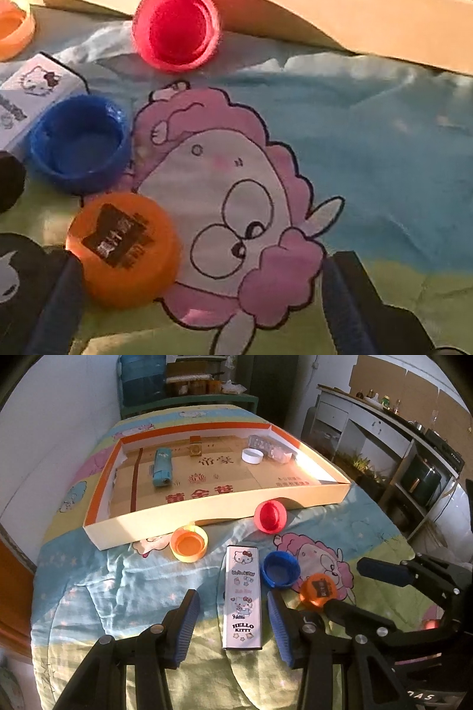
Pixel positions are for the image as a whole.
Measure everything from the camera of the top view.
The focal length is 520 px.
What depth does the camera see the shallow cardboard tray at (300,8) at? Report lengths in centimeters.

Roughly 17.1 cm.

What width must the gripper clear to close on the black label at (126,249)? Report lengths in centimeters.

Around 1.4 cm, I'd say.

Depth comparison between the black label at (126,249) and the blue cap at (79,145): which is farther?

The blue cap is further away.

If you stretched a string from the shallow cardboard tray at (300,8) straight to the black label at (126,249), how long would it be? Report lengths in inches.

Approximately 3.9 in.

